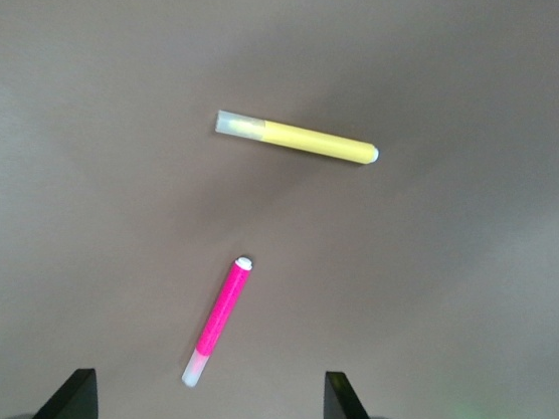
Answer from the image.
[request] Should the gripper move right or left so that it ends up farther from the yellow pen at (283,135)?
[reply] left
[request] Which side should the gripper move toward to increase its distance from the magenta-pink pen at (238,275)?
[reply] left
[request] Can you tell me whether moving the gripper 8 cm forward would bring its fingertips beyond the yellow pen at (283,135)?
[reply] no
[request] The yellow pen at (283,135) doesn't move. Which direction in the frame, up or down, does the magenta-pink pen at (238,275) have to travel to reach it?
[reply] up
